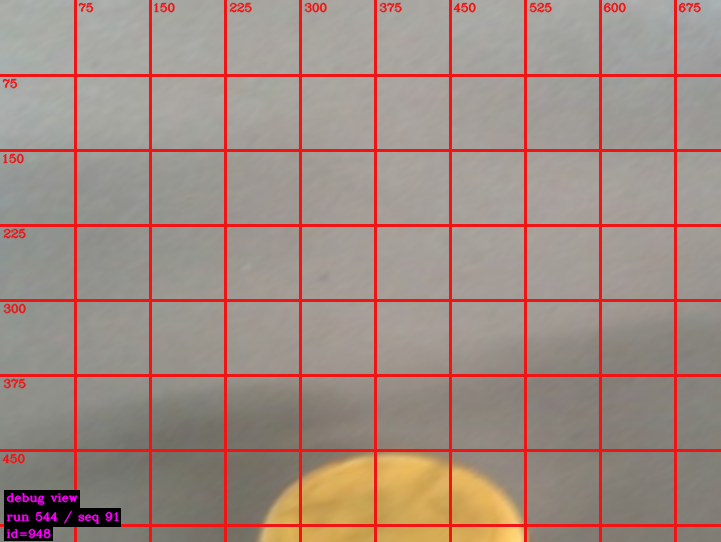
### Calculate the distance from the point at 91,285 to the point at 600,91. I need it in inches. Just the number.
5.0

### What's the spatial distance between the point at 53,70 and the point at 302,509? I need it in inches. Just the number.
5.0

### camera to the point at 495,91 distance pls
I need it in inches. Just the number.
8.4

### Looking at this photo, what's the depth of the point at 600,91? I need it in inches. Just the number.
8.3

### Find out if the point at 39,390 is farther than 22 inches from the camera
no

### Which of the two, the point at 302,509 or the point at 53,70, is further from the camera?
point at 53,70

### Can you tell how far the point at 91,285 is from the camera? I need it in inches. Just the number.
8.9

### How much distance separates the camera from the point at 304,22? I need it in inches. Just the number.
8.3

